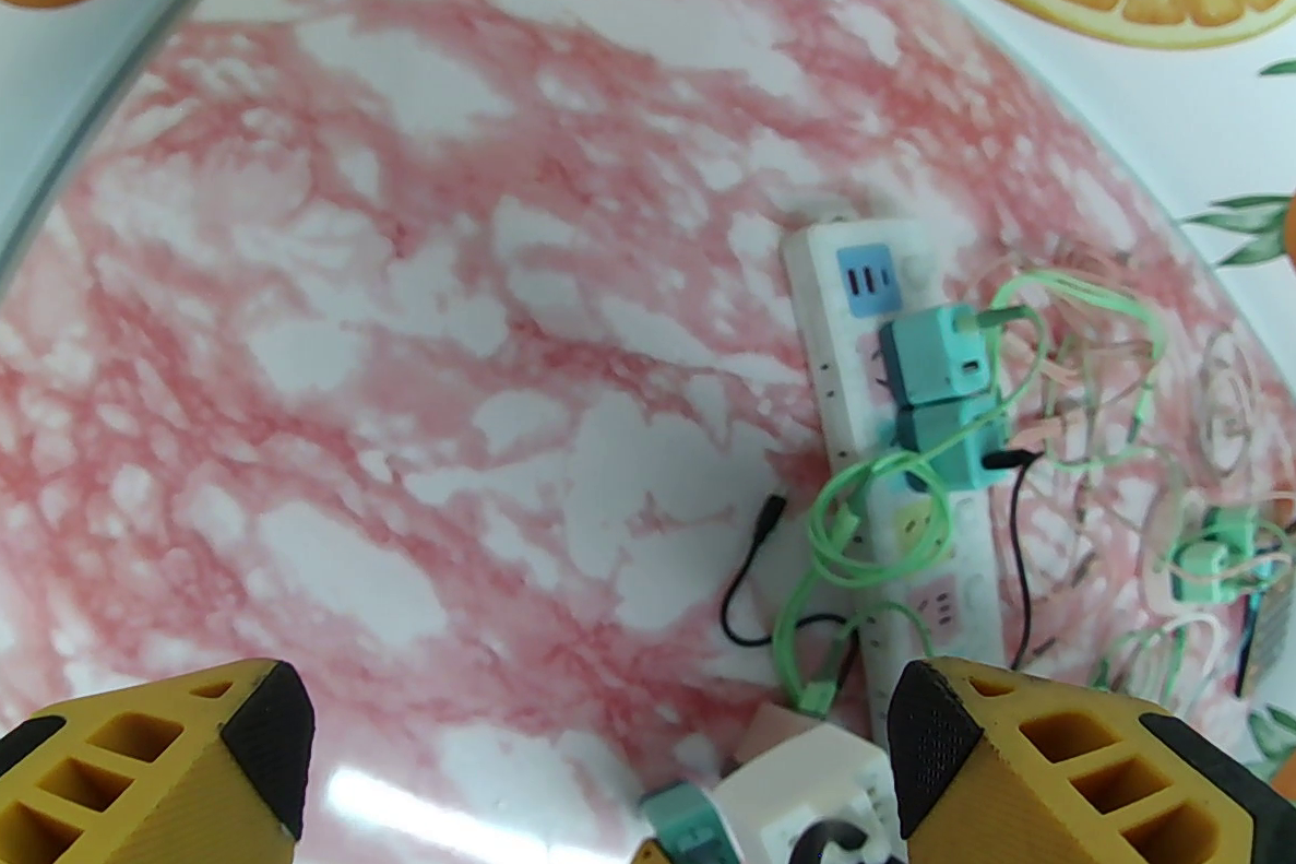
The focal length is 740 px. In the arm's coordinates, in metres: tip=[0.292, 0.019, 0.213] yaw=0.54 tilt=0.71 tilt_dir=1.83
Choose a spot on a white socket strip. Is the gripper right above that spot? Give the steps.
White socket strip: at (846, 329)
Where the gripper would land: (437, 559)
Offset right in the image ≈ 0.178 m
Offset up in the image ≈ 0.099 m
Image right, in the arm's axes = (cos(yaw), sin(yaw)) = (cos(0.54), sin(0.54)) = (0.858, 0.514)
Image up, in the arm's axes = (-sin(yaw), cos(yaw)) = (-0.514, 0.858)
Move = offset right * image right + offset up * image up = 0.178 * (0.858, 0.514) + 0.099 * (-0.514, 0.858) = (0.102, 0.176) m
Target = tip + move = (0.292, 0.019) + (0.102, 0.176) = (0.394, 0.195) m
Length of the move = sqrt(0.102^2 + 0.176^2) = 0.203 m
Lined up (within 0.02 m)? 0.203 >= 0.02, so no
